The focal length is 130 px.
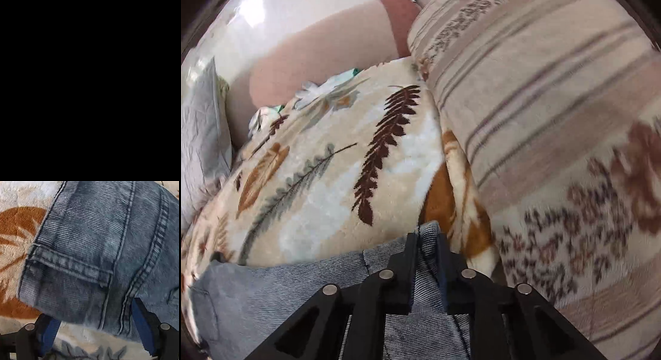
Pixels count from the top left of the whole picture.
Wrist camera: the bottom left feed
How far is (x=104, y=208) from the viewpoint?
101 mm

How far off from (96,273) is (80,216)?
45 mm

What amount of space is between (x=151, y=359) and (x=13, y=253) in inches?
9.99

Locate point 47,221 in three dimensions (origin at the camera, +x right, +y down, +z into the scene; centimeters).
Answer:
(-3.2, -3.6, 9.0)

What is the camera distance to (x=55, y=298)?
0.296ft

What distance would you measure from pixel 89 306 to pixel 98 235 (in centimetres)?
5.5

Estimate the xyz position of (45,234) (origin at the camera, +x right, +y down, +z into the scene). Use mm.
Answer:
(-32, -25, 89)

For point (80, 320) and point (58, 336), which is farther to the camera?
point (58, 336)

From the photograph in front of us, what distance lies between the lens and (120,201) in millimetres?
105

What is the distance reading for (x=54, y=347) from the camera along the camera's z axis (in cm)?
13.1

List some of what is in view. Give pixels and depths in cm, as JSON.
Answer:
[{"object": "jeans", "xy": [126, 245], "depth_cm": 10.8}]

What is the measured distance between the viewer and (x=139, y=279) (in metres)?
0.115

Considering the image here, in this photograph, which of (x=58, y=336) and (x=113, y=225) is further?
(x=58, y=336)

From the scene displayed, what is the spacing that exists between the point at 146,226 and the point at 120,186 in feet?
0.150

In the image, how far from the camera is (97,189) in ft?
0.328

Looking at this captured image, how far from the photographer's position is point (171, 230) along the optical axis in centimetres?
11.8

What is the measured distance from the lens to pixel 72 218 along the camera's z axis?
0.306ft
